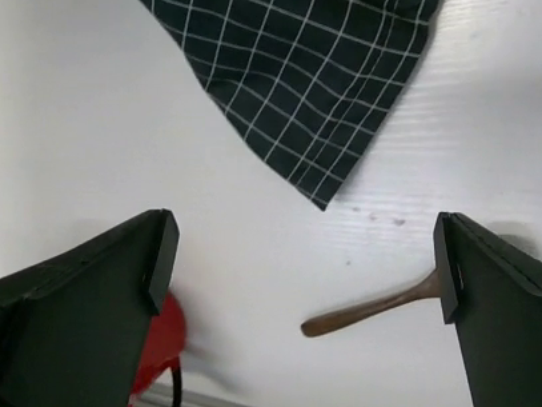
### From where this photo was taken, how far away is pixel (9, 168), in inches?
18.8 inches

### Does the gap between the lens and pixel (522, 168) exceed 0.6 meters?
No

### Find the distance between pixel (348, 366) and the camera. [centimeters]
35.6 centimeters

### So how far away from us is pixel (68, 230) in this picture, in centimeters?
46.5 centimeters

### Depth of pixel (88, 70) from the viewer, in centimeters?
37.2 centimeters

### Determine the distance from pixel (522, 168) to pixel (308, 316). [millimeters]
175 millimeters

